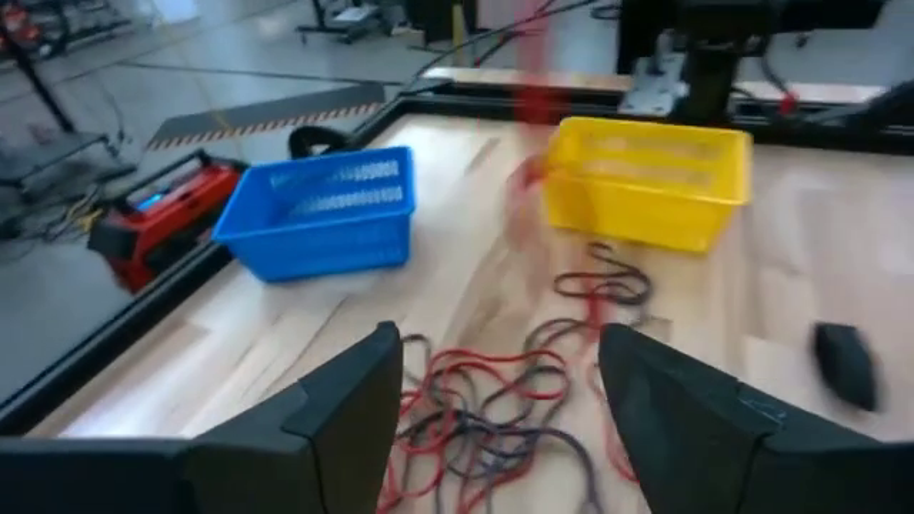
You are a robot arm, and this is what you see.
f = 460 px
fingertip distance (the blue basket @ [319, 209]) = 36.9 cm
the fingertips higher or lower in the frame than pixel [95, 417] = higher
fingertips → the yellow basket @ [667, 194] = 26.5 cm
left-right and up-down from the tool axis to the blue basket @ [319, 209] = left 14.7 cm and down 4.9 cm
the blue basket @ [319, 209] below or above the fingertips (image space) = above
